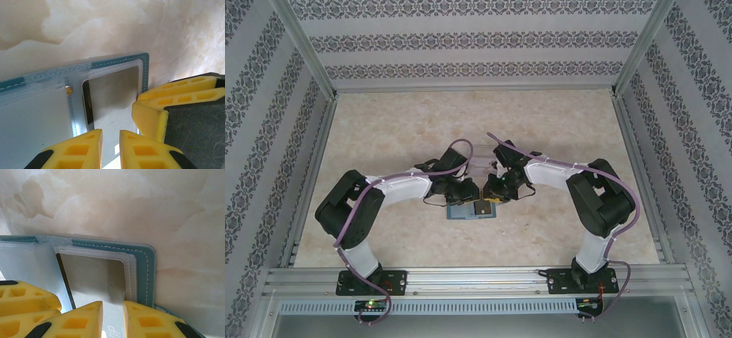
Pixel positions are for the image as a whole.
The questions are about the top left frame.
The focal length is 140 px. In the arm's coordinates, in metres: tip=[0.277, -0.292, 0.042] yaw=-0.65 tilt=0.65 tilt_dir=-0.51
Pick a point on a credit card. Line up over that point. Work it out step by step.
Credit card: pixel (112, 91)
Where the gripper would land: (93, 119)
Offset right in the image ≈ 0.020 m
Offset up in the image ≈ 0.019 m
Image right, in the arm's axes = (cos(yaw), sin(yaw)) = (cos(-0.65), sin(-0.65)) = (0.796, -0.605)
Image up, in the arm's axes = (-sin(yaw), cos(yaw)) = (0.605, 0.796)
Move = offset right × image right + offset up × image up = 0.020 × (0.796, -0.605) + 0.019 × (0.605, 0.796) = (0.027, 0.003) m
Target = tip + move = (0.277, -0.292) + (0.027, 0.003) = (0.304, -0.289) m
Length of the move = √(0.027² + 0.003²) = 0.027 m
Lined up before moving (within 0.02 m)? 0.027 ≥ 0.02, so no
